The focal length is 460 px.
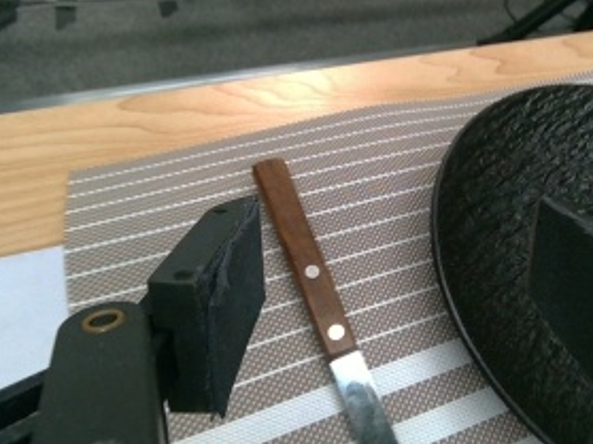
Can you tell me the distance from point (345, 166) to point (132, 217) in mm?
105

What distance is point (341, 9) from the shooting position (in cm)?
136.8

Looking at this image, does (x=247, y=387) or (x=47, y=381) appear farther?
(x=247, y=387)

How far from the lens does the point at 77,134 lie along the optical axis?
267 millimetres

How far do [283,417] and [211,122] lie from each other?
17.0cm

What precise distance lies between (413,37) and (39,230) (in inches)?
51.30

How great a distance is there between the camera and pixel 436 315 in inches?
7.80

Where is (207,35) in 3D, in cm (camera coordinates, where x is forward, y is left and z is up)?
(128.6, 23.6, 50.8)

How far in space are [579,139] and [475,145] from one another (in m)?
0.064

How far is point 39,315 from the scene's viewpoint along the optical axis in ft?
0.642

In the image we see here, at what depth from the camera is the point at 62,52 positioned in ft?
4.026

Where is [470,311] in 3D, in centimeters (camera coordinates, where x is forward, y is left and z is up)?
(17.7, -7.0, -3.6)

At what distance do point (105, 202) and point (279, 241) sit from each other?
3.37 inches

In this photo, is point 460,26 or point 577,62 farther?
point 460,26

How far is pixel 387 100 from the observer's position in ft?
0.943

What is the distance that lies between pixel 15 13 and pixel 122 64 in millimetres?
339

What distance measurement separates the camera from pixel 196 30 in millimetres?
1291

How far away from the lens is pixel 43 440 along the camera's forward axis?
5.3 cm

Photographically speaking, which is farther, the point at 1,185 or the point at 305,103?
the point at 305,103

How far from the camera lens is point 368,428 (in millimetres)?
172

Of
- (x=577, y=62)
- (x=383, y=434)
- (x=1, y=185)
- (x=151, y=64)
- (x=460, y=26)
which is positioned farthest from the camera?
(x=460, y=26)

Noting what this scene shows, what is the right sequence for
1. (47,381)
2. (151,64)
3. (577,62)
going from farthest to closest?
(151,64), (577,62), (47,381)

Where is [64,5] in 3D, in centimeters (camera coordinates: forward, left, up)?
(132.0, 61.7, 58.5)
